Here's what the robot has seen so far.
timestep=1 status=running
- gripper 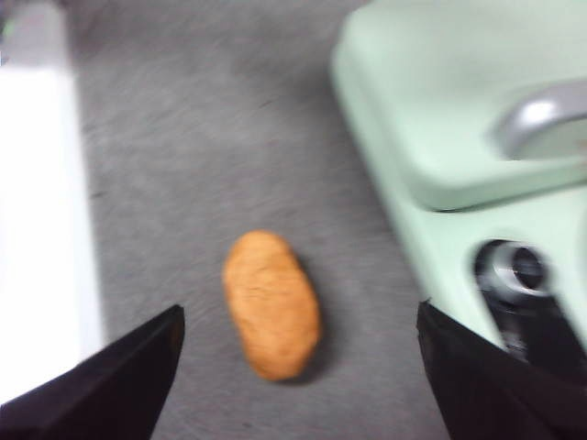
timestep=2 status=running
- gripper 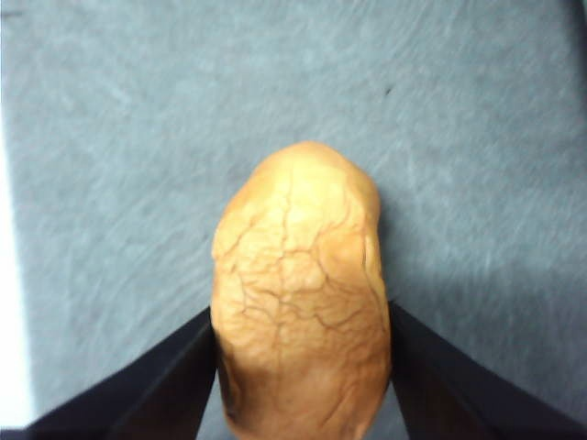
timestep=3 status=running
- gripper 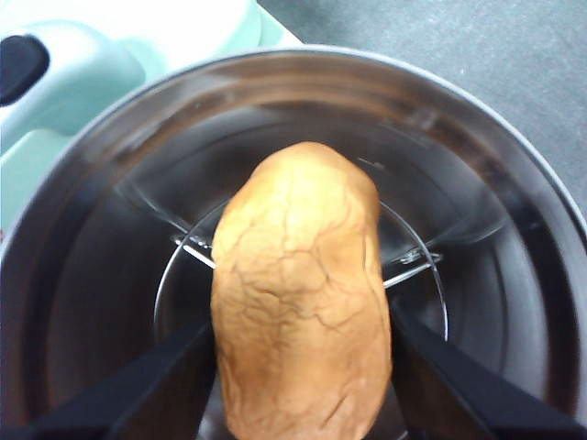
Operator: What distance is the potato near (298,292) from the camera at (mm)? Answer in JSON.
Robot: {"answer_mm": 101}
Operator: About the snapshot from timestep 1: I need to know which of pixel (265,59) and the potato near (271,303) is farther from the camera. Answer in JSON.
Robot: {"answer": "pixel (265,59)"}
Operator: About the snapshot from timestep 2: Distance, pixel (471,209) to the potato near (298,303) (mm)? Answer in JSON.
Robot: {"answer_mm": 89}
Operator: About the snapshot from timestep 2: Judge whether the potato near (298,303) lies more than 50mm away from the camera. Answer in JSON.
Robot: {"answer": true}
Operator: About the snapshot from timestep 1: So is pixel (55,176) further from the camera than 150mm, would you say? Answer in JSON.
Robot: {"answer": true}
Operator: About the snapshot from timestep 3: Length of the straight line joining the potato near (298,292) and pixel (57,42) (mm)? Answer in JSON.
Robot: {"answer_mm": 99}
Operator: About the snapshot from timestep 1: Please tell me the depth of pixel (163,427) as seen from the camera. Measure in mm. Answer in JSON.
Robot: {"answer_mm": 248}
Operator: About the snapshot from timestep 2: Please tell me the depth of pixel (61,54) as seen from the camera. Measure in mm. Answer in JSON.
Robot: {"answer_mm": 154}
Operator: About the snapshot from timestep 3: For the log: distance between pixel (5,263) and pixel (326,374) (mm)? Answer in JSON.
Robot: {"answer_mm": 80}
